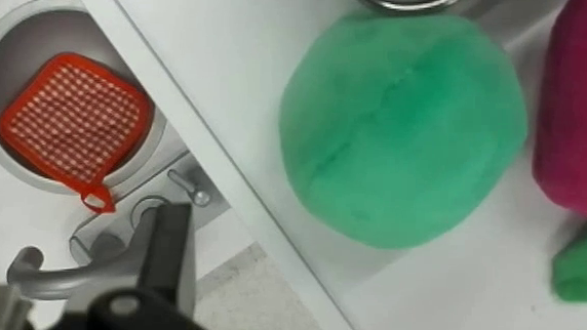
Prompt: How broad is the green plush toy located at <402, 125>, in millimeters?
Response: 61 millimeters

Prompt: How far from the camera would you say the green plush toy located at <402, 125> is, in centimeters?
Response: 18.5 centimeters

